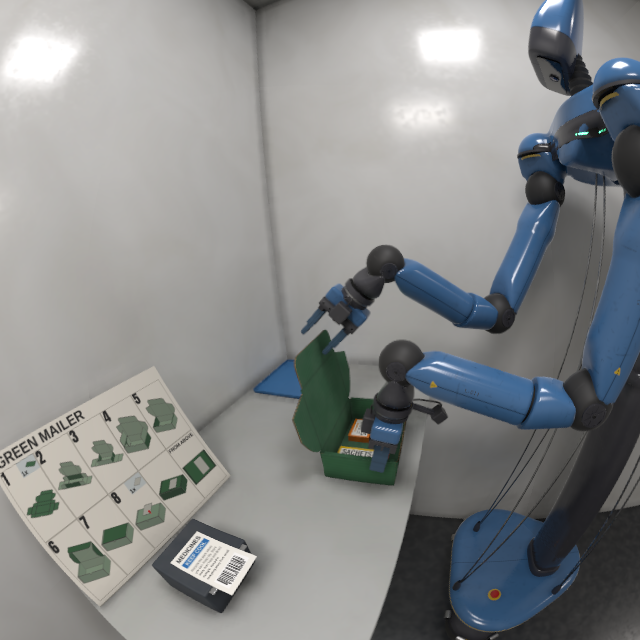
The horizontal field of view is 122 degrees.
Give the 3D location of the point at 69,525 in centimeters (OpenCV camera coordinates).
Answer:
(-41.0, 33.7, 28.3)

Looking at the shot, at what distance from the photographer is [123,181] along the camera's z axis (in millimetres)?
532

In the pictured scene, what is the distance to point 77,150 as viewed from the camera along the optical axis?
1.328 feet

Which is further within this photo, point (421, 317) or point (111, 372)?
point (421, 317)

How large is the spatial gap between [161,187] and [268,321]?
2.104 ft

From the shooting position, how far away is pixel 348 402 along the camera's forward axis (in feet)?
2.522

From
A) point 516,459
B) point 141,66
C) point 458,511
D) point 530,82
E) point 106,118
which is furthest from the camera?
point 458,511

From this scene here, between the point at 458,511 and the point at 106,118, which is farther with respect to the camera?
the point at 458,511

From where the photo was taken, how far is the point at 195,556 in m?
0.322

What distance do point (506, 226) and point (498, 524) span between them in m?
1.135

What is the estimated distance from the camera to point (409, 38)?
0.704 meters

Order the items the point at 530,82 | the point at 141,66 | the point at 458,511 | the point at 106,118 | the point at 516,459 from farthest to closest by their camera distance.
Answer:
the point at 458,511
the point at 516,459
the point at 530,82
the point at 141,66
the point at 106,118

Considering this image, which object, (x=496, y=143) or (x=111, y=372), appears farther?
(x=496, y=143)

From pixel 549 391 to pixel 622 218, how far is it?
273 millimetres

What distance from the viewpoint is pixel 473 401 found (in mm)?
384

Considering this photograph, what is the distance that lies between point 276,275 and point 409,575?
4.715 ft

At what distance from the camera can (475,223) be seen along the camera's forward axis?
2.786 feet

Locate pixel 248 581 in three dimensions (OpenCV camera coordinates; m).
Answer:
(-0.115, 0.420, 0.342)

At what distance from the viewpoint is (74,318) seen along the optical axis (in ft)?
1.494

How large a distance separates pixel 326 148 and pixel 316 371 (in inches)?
31.48

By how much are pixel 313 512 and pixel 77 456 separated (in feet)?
1.474

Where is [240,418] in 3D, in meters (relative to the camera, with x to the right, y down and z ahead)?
(-0.238, 0.294, 0.842)

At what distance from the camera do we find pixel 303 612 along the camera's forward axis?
28.8 centimetres
